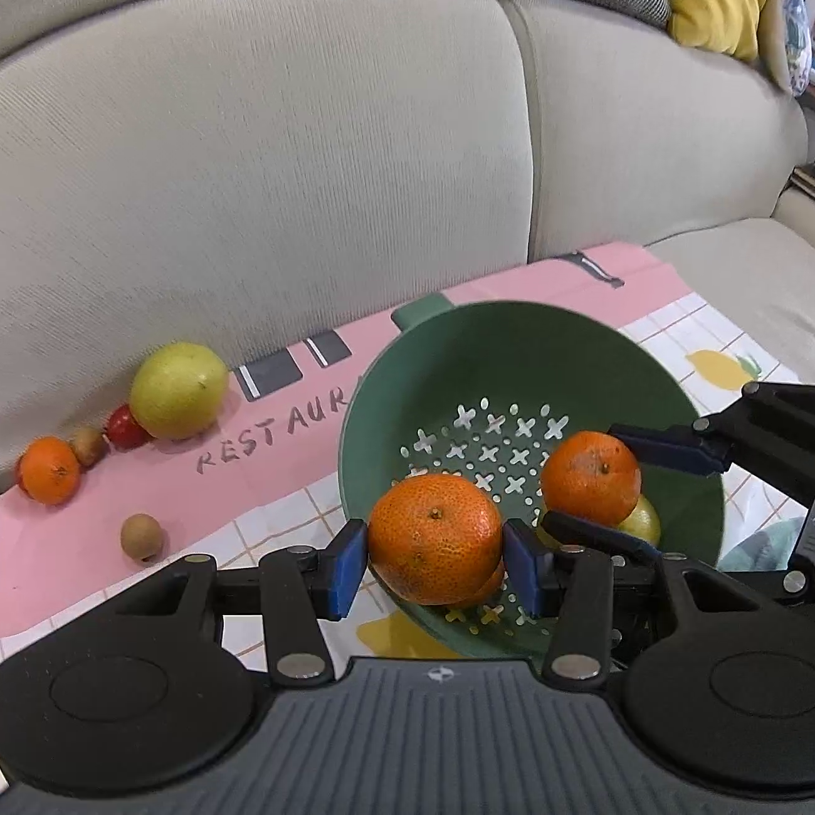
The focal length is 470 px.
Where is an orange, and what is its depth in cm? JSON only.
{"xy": [436, 527], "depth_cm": 13.4}
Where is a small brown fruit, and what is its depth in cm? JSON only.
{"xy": [143, 536], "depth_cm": 22.1}
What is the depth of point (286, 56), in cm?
23.8
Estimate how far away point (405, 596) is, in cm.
13.8
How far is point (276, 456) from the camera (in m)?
0.28
